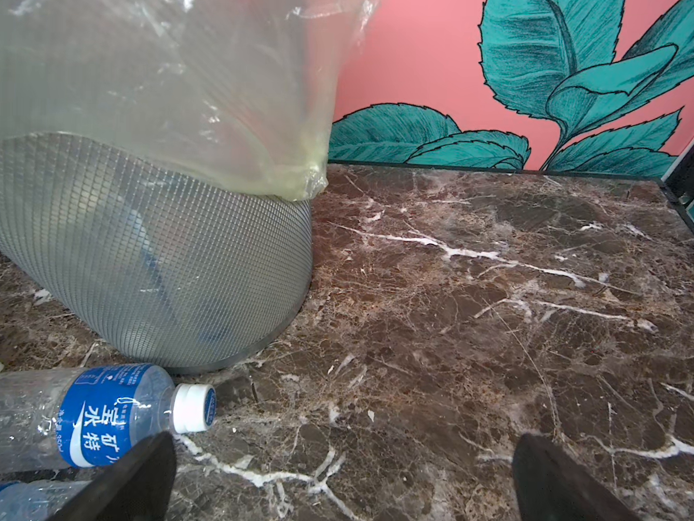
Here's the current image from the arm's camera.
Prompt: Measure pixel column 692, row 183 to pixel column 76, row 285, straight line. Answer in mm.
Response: About 702 millimeters.

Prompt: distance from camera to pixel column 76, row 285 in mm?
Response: About 209 millimeters.

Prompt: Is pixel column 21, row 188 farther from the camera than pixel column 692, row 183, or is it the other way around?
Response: Pixel column 692, row 183.

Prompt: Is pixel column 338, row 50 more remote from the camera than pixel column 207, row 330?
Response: No.

